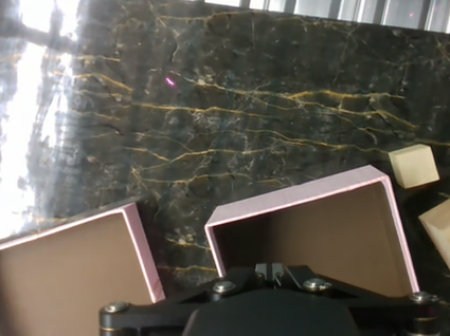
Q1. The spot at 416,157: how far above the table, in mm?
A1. Approximately 29 millimeters.

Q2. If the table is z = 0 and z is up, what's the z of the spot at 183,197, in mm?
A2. Approximately 0 millimeters.

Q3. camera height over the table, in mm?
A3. Approximately 431 millimeters.

